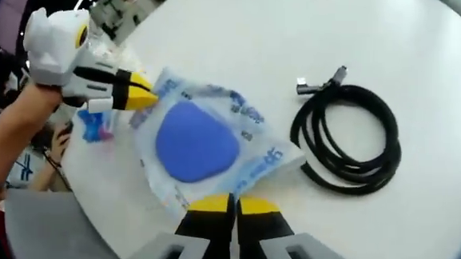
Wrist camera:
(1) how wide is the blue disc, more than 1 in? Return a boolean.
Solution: true
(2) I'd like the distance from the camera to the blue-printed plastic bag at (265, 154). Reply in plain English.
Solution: The depth is 5.0 in.
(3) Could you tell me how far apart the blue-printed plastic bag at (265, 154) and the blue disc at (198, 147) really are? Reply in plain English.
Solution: The distance is about 2.6 in.
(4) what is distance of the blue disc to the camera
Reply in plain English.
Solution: Its depth is about 6.2 in.
